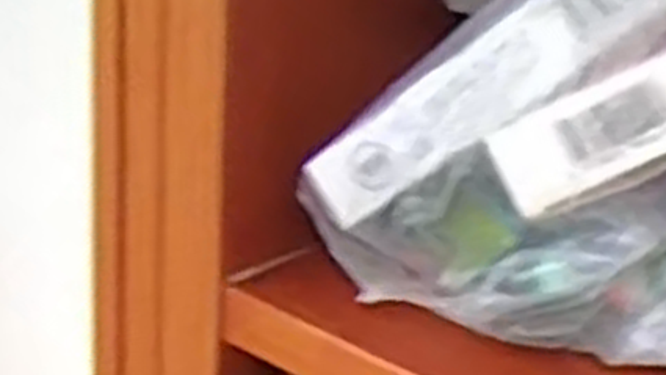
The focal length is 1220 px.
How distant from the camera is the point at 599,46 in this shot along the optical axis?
0.33 metres

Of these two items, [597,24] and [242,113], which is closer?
[597,24]

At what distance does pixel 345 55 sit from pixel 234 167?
5.3 centimetres

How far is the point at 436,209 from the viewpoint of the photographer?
0.35 m

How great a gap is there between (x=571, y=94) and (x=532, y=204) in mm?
33

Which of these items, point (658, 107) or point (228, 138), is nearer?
point (658, 107)

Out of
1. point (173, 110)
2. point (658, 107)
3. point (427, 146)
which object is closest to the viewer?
point (658, 107)

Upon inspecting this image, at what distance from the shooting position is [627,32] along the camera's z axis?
0.33 m

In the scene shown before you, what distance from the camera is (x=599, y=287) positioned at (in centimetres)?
34.0

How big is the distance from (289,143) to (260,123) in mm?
15

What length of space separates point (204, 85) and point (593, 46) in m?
0.12

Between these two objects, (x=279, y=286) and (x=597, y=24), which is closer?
(x=597, y=24)

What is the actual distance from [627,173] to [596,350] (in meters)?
0.05

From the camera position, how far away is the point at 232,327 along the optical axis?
39.1 centimetres

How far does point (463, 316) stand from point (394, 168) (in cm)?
4.7

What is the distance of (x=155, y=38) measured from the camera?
0.39 meters

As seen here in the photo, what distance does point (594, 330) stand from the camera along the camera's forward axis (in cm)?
34.3

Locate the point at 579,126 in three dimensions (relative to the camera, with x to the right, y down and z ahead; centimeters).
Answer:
(6.7, -1.7, 32.9)

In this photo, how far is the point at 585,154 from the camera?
33.2cm

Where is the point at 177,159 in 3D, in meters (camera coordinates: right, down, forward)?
(-0.050, -0.009, 0.395)

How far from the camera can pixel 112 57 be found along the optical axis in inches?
15.66

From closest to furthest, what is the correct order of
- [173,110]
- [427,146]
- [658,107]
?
[658,107], [427,146], [173,110]

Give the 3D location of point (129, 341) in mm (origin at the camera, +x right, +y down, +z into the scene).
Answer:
(-70, 52, 428)
